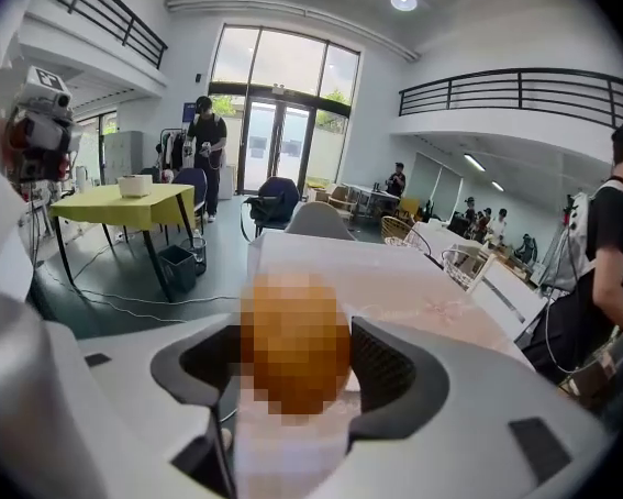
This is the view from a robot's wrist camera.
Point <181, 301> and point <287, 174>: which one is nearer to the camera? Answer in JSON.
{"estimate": "point <181, 301>"}

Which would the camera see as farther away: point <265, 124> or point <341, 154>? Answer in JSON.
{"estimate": "point <341, 154>"}

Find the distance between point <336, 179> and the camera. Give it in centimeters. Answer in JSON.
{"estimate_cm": 435}

